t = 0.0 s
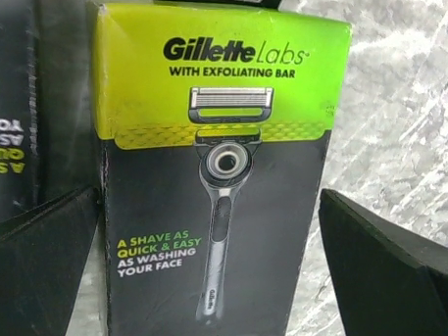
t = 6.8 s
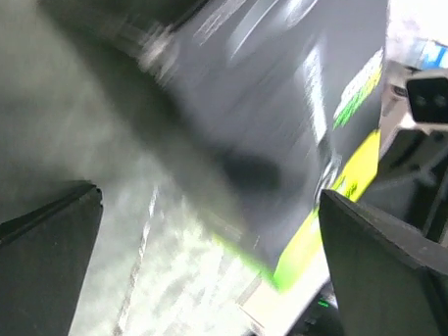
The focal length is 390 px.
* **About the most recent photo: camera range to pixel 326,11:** 0.109 m
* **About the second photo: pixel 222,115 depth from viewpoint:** 0.097 m
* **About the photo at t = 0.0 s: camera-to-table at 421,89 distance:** 0.252 m
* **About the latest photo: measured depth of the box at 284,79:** 0.109 m
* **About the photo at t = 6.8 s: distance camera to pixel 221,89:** 0.092 m
